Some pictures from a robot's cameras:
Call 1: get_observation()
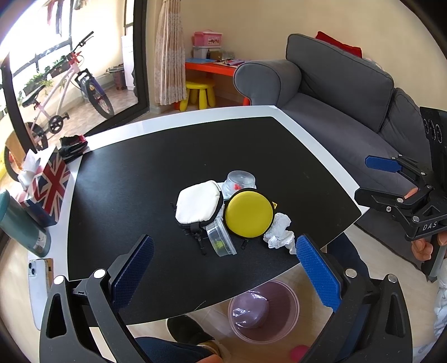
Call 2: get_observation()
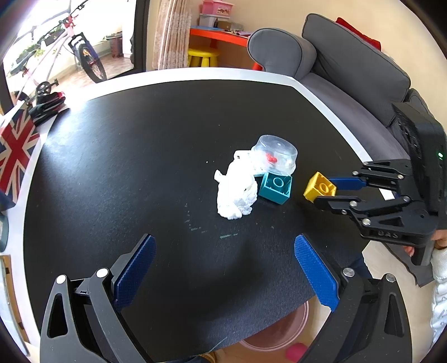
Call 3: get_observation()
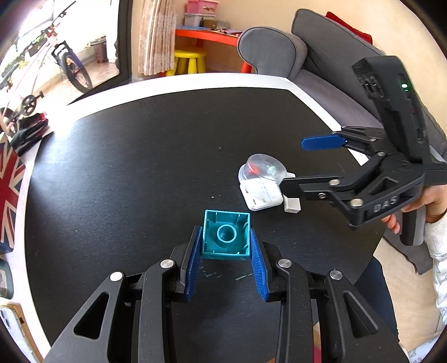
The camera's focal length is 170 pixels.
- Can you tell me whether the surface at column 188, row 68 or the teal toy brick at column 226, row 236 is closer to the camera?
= teal toy brick at column 226, row 236
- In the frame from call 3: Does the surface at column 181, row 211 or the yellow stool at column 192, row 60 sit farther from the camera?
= yellow stool at column 192, row 60
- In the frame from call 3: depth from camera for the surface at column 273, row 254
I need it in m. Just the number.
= 0.088
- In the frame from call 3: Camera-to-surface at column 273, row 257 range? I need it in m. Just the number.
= 0.086
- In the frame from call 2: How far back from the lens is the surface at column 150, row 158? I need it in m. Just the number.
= 0.197
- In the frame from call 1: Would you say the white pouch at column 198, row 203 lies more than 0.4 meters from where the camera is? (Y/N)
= N.
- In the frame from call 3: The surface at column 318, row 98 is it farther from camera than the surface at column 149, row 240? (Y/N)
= Y.
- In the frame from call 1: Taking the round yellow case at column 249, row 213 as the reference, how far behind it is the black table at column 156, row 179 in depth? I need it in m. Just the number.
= 0.083
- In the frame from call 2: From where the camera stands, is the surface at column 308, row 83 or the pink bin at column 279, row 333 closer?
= pink bin at column 279, row 333
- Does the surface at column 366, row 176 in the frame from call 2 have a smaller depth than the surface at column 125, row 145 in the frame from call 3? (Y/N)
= Y.
